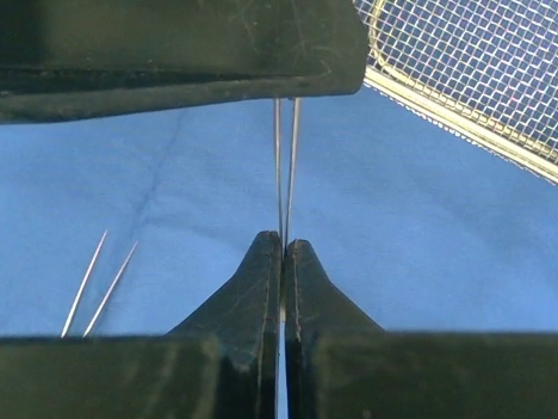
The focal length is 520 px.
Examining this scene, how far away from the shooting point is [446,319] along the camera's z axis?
297 mm

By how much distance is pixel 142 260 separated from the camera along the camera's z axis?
29.0 centimetres

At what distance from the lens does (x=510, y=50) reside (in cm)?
27.1

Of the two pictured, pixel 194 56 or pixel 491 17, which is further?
pixel 491 17

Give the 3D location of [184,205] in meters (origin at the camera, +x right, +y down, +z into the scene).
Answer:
(-0.052, -0.002, 0.286)

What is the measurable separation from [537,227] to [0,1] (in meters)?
0.29

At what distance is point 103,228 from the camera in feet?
0.94

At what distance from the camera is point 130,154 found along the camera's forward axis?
28.1 cm

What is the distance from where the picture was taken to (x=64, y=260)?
29.0 cm

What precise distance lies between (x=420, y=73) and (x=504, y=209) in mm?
91

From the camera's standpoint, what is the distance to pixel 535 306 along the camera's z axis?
0.30 metres

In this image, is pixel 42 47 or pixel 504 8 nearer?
pixel 42 47

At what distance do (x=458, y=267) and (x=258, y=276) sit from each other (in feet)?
0.70

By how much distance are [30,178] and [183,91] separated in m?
0.24

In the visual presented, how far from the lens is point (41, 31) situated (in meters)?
0.07

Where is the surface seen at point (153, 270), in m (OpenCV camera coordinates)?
(-0.070, 0.034, 0.291)

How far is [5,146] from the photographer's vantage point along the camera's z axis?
0.28 metres

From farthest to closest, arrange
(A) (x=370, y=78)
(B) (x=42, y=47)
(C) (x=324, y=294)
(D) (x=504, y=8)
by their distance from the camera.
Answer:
(D) (x=504, y=8)
(A) (x=370, y=78)
(C) (x=324, y=294)
(B) (x=42, y=47)

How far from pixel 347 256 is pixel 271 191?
2.21 inches

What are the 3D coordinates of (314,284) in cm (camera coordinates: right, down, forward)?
(0.7, 1.5, 10.4)

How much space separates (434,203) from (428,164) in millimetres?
22

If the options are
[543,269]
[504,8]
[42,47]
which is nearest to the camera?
[42,47]

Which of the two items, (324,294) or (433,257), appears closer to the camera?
(324,294)
